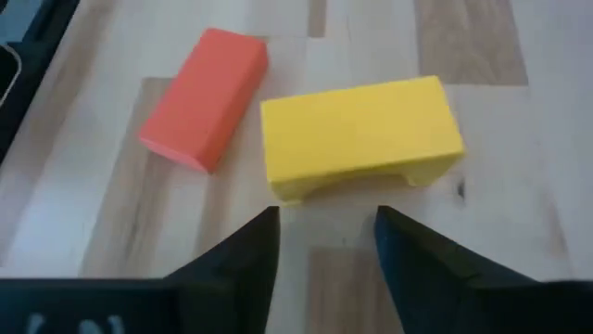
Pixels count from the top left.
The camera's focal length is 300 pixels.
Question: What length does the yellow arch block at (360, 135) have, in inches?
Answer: 2.4

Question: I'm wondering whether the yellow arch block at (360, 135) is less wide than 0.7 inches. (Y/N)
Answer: N

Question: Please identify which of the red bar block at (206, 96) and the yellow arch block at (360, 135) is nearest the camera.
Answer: yellow arch block

